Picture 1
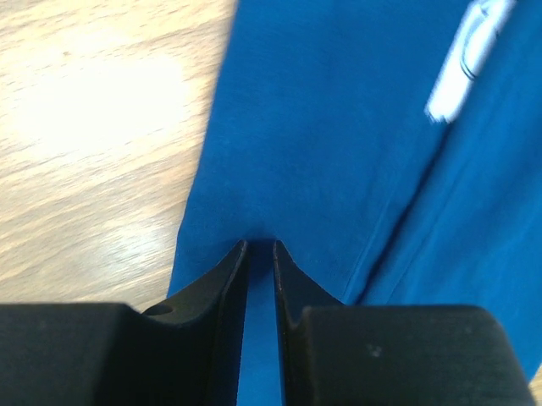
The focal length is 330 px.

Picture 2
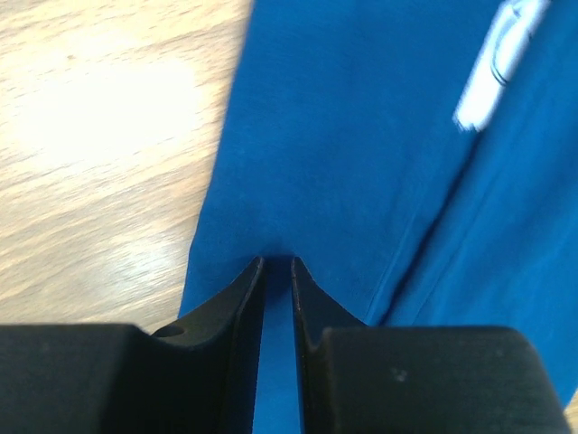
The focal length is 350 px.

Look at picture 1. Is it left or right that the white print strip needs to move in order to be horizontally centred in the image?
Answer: Left
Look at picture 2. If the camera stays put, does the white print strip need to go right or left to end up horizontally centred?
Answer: Left
